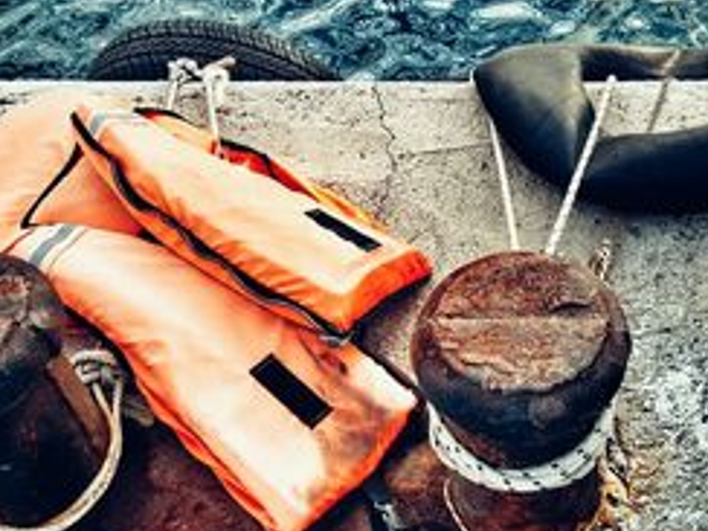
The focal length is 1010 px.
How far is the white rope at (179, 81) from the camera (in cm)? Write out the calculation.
Edge pixels: (181, 57), (175, 110)
Real span ≈ 18.1 cm
Span in pixels = √((181 − 175)² + (110 − 57)²) = 53 px
Depth = focal length × real span ÷ span in pixels = 1010 × 18.1 ÷ 53 = 344.9 cm
